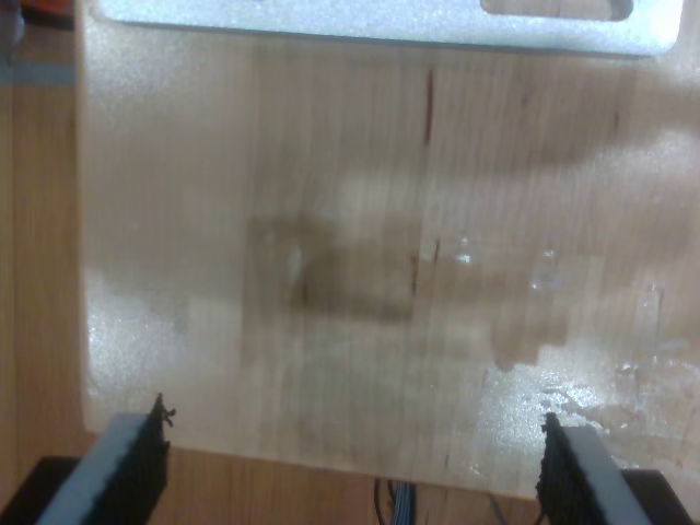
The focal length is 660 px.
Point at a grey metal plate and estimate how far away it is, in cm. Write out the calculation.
Position in the image: (421, 21)
Endpoints: (191, 27), (678, 27)
Size in pixels = 678 - 191 = 487 px
Actual size ≈ 10.3 cm
Distance = focal length × actual size / size in pixels = 660 × 10.3 / 487 = 14.0 cm
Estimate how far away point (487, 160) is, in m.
0.150
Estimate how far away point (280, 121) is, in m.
0.153
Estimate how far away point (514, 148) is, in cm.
14.9
